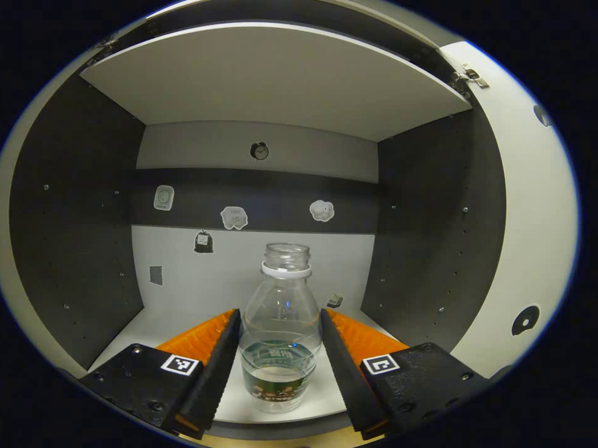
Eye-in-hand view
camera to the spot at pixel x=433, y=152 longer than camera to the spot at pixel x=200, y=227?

No

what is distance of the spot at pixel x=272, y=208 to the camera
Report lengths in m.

0.330 m

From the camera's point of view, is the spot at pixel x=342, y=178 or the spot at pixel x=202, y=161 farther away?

The spot at pixel x=342, y=178

